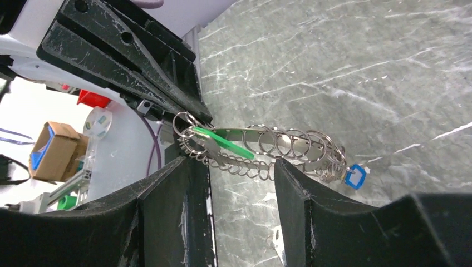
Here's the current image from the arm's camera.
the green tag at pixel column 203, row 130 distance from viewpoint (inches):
6.5
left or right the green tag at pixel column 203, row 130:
left
